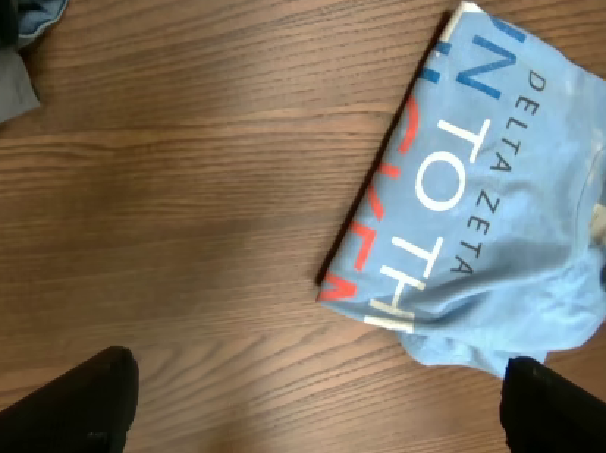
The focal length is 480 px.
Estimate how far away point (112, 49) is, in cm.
29.9
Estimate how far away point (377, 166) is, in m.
0.346
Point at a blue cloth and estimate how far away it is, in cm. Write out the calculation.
Pixel: (531, 153)
Edge pixels: (448, 363), (584, 70)
Apparent size = sqrt((584 - 448)**2 + (363 - 70)**2) = 323 px
Real size ~ 24.4 cm
Distance = focal length * real size / apparent size = 480 * 24.4 / 323 = 36.3 cm
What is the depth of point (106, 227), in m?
0.322
